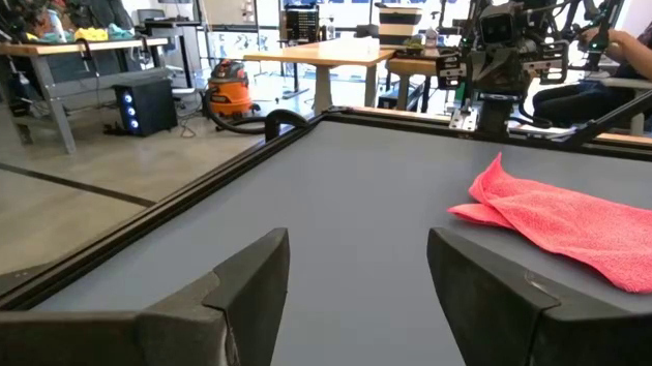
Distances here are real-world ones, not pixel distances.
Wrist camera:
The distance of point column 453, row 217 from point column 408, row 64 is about 175.0 cm.
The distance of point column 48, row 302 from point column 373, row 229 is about 31.2 cm.
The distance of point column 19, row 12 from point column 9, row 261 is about 176.4 cm.
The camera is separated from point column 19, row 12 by 219.2 cm.
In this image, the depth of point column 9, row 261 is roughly 143.2 cm.
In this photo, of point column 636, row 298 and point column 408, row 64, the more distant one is point column 408, row 64.
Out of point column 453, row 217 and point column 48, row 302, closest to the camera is point column 48, row 302.
